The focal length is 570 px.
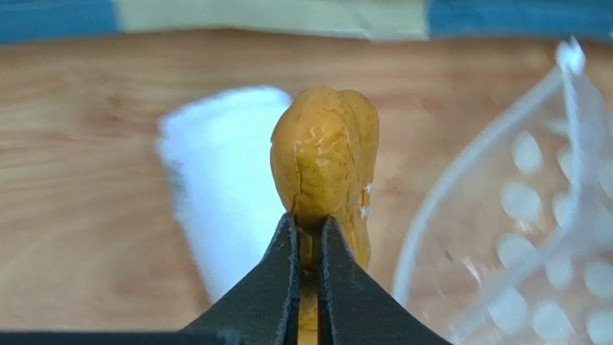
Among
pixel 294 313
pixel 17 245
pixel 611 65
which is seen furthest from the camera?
pixel 611 65

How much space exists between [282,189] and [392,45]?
321 millimetres

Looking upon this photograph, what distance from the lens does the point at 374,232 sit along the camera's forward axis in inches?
15.83

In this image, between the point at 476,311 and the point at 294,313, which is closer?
the point at 294,313

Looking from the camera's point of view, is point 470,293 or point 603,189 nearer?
point 470,293

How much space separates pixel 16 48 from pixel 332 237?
1.040 feet

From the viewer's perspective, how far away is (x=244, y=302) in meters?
0.092

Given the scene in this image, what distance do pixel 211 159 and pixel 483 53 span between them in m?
0.257

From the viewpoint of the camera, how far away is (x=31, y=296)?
1.104 ft

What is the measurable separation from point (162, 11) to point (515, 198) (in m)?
0.291

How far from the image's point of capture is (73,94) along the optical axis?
0.367 m

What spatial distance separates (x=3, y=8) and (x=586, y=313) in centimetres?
44.4

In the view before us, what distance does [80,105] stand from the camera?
367 millimetres

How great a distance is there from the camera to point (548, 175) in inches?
17.83

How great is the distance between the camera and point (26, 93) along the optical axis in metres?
0.360

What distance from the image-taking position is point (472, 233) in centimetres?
42.3

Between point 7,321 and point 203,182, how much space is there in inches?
5.49

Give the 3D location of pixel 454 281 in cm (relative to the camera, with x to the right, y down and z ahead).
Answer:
(10.6, 7.8, 41.1)

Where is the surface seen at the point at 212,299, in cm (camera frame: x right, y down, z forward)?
(-5.5, 7.3, 33.4)

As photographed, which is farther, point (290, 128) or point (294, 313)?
point (290, 128)

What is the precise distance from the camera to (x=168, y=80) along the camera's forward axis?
15.18 inches

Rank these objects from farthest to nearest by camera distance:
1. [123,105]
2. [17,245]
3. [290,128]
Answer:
[123,105], [17,245], [290,128]

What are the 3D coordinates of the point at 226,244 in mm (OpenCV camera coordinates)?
(-44, 39, 316)
